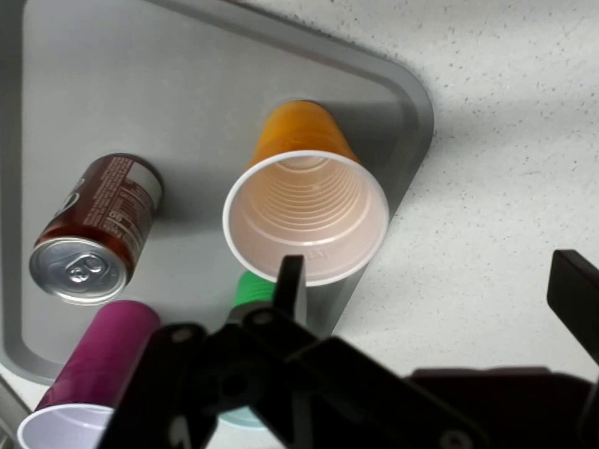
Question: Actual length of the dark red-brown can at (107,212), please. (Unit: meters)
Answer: I'd put the dark red-brown can at (107,212) at 0.112 meters.

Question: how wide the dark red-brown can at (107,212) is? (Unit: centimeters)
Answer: Looks like 5.4 centimeters.

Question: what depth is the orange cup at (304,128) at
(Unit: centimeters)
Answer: About 27.3 centimeters.

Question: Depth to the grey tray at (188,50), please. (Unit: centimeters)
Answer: About 30.7 centimeters from the camera.

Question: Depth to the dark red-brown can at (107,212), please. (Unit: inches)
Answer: About 11.2 inches.

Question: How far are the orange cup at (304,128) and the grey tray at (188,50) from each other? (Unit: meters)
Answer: Approximately 0.106 meters.

